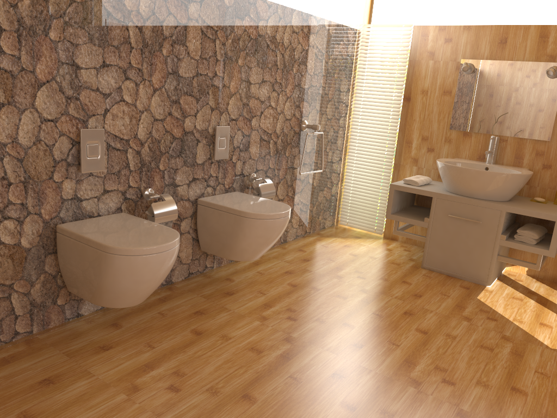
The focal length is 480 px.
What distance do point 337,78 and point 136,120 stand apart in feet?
6.59

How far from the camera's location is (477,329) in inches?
104

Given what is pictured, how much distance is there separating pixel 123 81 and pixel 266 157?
125 centimetres

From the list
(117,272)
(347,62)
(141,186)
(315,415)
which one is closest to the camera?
(315,415)

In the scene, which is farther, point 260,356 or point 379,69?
point 379,69

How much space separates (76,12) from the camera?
2031 mm

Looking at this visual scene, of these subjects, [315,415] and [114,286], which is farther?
[114,286]

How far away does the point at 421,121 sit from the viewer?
3.86 meters

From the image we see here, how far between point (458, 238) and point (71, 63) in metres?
2.62

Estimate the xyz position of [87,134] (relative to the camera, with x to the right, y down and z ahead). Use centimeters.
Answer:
(-86, -34, 218)

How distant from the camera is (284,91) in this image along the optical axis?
11.0 ft

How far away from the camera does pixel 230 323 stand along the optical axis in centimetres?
247

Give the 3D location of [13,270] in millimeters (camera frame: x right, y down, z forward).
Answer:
(-1122, 261, 2041)

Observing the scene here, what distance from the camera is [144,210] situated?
2556mm

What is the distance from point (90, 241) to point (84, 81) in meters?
0.71

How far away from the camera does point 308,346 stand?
7.58ft

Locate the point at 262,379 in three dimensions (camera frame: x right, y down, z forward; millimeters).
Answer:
(-67, 714, 2019)

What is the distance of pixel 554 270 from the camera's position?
347 cm

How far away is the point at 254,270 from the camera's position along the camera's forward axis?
3.20m

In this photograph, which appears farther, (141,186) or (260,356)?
(141,186)

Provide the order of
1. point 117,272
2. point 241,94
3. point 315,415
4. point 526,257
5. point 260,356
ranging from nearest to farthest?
point 315,415 → point 117,272 → point 260,356 → point 241,94 → point 526,257

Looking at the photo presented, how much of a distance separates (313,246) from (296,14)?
170 cm

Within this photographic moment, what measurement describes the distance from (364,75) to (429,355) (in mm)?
2533
